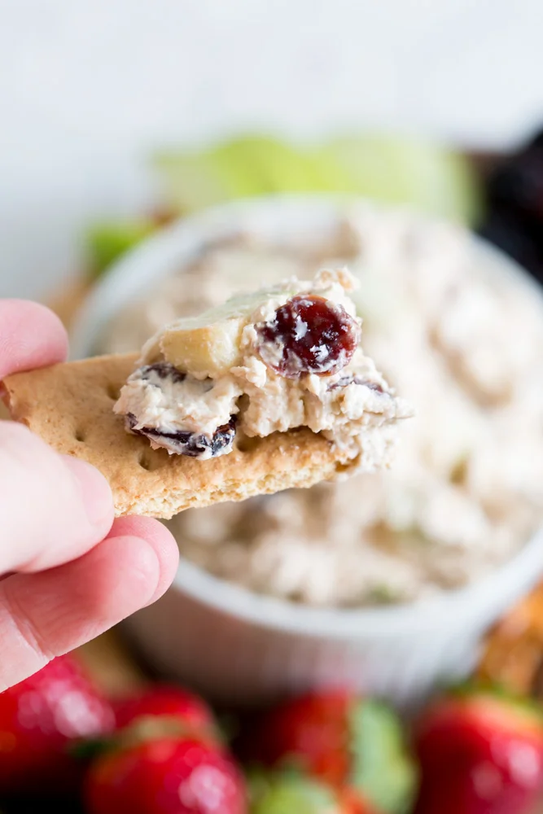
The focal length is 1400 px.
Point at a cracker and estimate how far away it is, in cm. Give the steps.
Location: (148, 469)
Edge pixels: (6, 398), (353, 466)
Apparent span = √((353 − 6)² + (466 − 398)²) = 354 px
Real span ≈ 5.4 cm
Depth = focal length × real span / apparent span = 1400 × 5.4 / 354 = 21.4 cm
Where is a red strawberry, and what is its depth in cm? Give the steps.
Location: (165, 707)
Edge pixels: (115, 704), (210, 710)
Apparent span = √((210 − 115)² + (710 − 704)²) = 95 px
Real span ≈ 2.1 cm
Depth = focal length × real span / apparent span = 1400 × 2.1 / 95 = 30.9 cm
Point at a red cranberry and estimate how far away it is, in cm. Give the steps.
Location: (308, 337)
Edge pixels: (259, 346), (359, 329)
Apparent span = √((359 − 259)² + (346 − 329)²) = 101 px
Real span ≈ 1.5 cm
Depth = focal length × real span / apparent span = 1400 × 1.5 / 101 = 20.8 cm
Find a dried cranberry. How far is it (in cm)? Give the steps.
Location: (188, 439)
Edge pixels: (127, 428), (231, 443)
Apparent span = √((231 − 127)² + (443 − 428)²) = 105 px
Real span ≈ 1.6 cm
Depth = focal length × real span / apparent span = 1400 × 1.6 / 105 = 21.3 cm
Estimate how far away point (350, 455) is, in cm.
21.6
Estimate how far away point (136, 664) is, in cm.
35.0
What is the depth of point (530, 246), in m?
0.412
